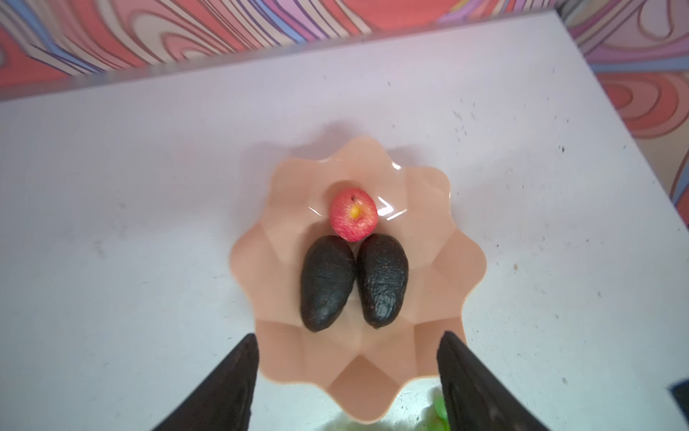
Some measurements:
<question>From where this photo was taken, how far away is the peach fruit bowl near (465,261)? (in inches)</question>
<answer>11.0 in</answer>
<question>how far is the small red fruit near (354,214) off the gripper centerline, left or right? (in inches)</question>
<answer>Right: 0.5 in</answer>
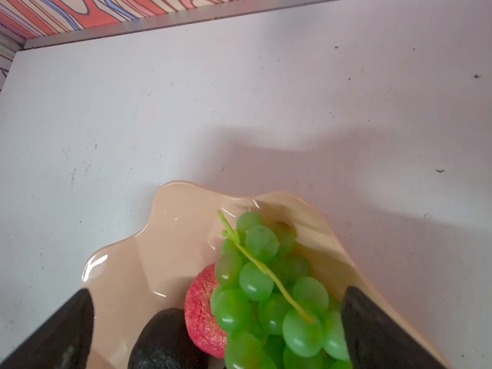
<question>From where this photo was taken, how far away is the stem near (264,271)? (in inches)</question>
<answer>6.0 in</answer>
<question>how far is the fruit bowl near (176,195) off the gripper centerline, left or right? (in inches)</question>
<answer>Left: 1.1 in</answer>
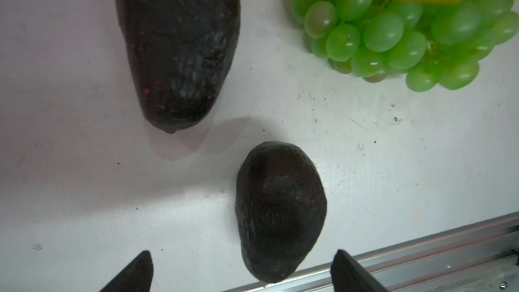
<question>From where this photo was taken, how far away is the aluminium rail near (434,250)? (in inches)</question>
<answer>8.3 in</answer>
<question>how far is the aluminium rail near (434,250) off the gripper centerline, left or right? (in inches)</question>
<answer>Right: 8.0 in</answer>
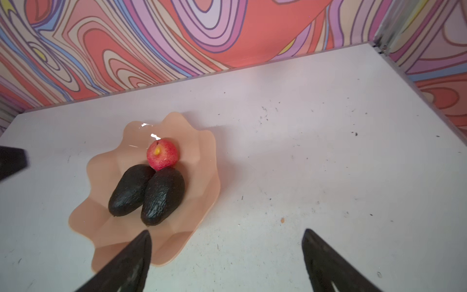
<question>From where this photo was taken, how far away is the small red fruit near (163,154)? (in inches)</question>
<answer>12.2 in</answer>
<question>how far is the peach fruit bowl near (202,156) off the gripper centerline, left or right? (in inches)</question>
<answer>Left: 1.7 in</answer>
